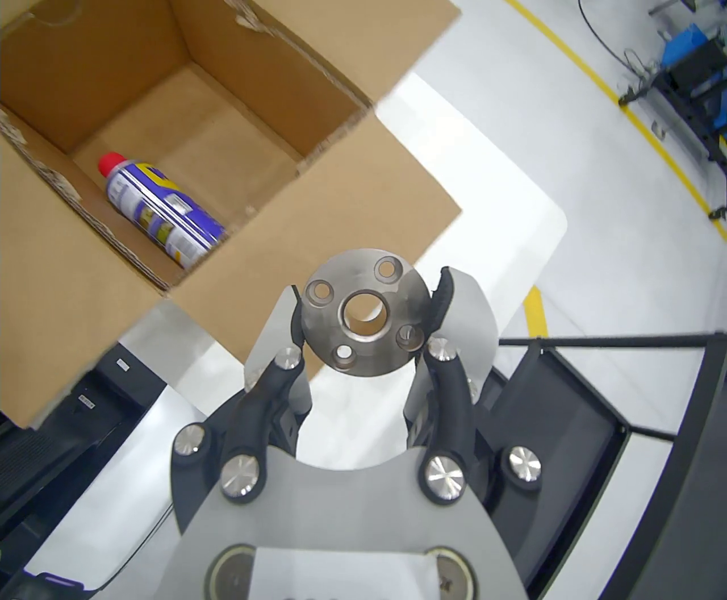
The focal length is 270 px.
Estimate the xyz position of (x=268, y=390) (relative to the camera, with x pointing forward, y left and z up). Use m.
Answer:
(0.080, 0.025, -0.029)

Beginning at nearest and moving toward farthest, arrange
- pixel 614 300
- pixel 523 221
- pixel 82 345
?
pixel 82 345 < pixel 523 221 < pixel 614 300

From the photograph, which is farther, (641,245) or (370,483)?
(641,245)

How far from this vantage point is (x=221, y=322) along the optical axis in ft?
0.659

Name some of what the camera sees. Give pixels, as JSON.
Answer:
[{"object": "round metal flange", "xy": [364, 326]}]

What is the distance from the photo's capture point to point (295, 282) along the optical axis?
213mm

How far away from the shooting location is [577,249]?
4.142ft

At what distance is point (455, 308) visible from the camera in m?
0.087

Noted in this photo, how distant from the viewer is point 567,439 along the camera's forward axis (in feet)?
2.101

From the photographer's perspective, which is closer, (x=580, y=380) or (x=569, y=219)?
(x=580, y=380)

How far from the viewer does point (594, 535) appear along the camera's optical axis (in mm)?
1080

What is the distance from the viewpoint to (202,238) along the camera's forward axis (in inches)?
11.19

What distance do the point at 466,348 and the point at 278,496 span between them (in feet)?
0.209

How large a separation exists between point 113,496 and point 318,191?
0.720m

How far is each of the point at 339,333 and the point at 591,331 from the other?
157.3cm

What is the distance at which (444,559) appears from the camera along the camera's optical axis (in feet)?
0.153

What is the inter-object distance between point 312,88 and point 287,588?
1.110 ft

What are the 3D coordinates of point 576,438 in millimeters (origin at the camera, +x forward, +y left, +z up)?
(646, -574, -370)
